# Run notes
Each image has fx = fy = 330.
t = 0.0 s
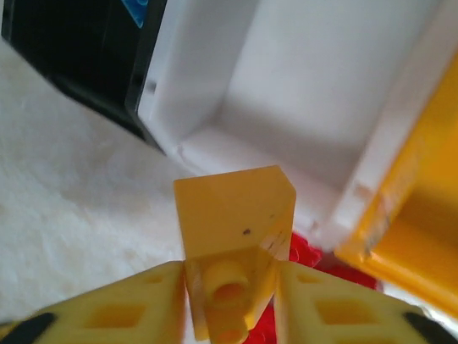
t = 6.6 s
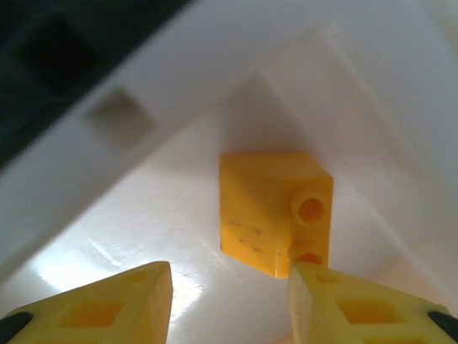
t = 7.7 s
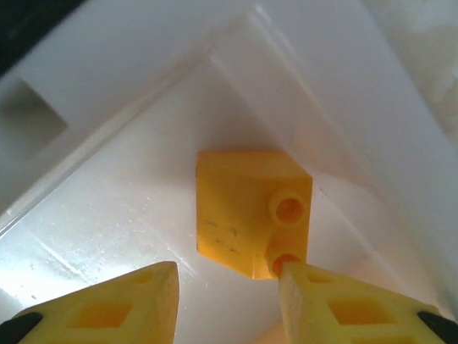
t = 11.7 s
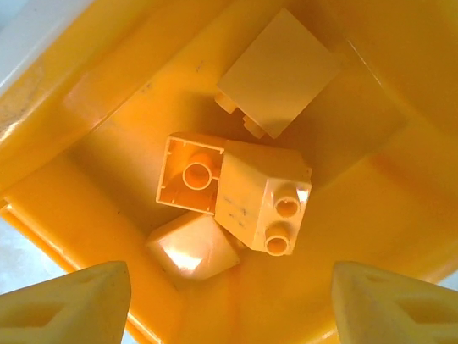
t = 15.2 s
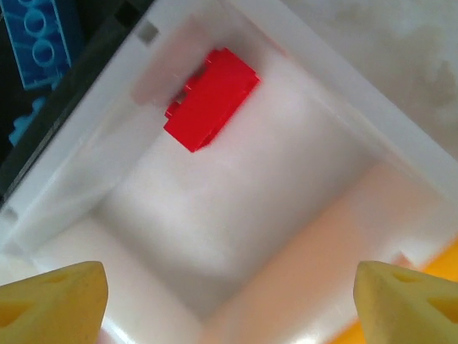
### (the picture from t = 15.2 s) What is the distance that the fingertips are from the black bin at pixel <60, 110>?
3.3 inches

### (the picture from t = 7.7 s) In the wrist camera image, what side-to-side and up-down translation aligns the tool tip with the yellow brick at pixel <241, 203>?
0.1 inches to the right and 0.7 inches up

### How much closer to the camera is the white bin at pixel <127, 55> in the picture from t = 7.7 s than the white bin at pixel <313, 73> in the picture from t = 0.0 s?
4.1 inches

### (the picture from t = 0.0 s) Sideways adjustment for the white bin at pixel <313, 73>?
2.1 inches to the right

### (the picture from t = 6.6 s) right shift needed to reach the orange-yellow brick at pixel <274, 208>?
yes

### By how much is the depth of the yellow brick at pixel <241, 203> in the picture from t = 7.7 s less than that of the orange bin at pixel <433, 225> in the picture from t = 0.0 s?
4.0 inches

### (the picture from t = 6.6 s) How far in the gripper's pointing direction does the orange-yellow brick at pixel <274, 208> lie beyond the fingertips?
0.3 inches

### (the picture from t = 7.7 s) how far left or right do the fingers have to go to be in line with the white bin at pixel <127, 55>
1.3 inches to the left

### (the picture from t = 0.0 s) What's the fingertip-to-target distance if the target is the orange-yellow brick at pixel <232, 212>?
0.8 inches

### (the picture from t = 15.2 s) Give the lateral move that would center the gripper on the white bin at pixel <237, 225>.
0.2 inches to the right

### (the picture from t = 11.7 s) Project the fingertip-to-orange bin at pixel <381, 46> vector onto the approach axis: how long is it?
2.9 inches

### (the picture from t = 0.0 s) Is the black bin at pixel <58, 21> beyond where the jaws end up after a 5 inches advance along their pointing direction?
yes

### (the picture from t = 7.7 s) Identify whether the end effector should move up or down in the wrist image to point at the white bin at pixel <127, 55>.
up

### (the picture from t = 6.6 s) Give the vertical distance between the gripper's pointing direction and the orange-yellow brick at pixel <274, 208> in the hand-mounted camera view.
0.7 inches up

